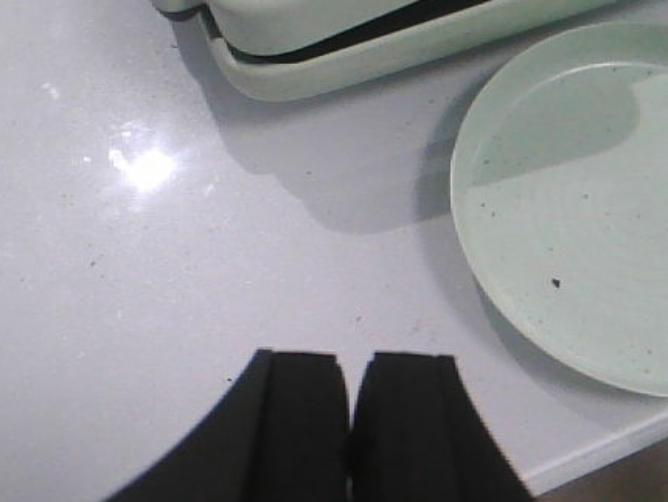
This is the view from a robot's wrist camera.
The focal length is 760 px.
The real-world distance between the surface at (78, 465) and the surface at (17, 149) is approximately 15.9 centimeters.
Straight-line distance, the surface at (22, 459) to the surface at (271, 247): 13.9 centimeters.
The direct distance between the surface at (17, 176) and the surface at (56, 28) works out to 8.8 centimeters.
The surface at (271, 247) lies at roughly 36.1 centimeters from the camera.
